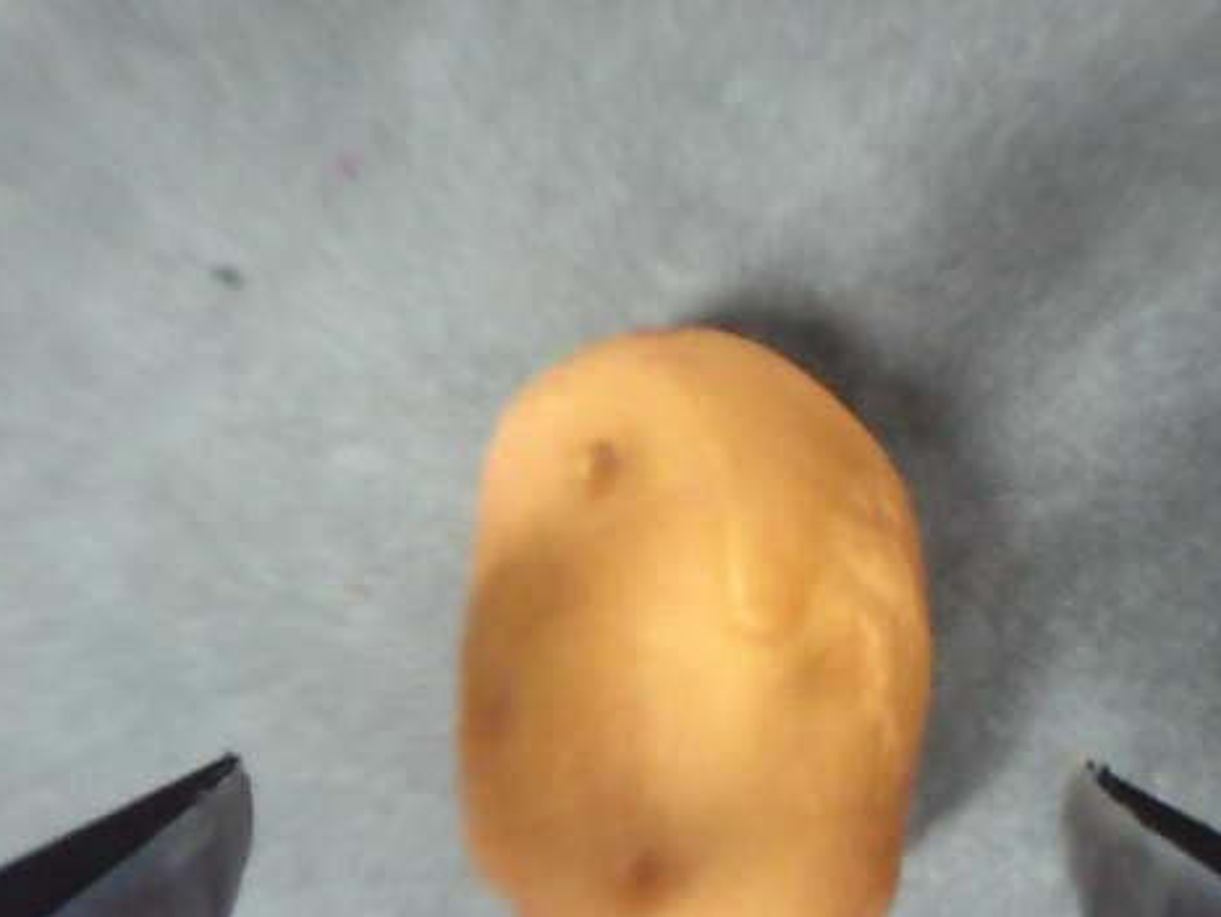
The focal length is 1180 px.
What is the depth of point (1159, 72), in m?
0.17
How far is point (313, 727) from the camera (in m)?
0.20
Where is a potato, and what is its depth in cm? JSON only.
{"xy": [695, 669], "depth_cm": 12.7}
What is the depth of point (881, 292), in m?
0.17
